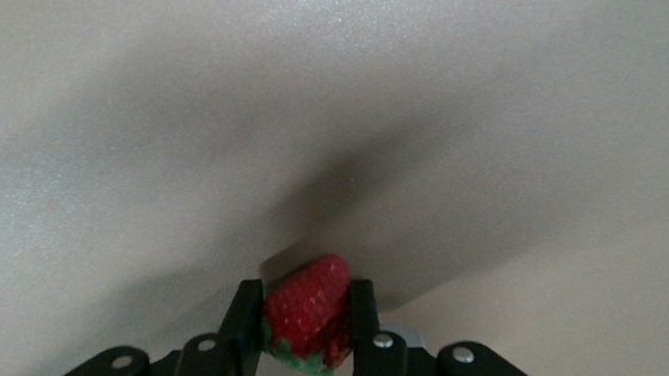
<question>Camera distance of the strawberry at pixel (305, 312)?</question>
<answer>13.8cm</answer>
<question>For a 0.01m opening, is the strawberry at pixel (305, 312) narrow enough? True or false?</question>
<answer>false</answer>
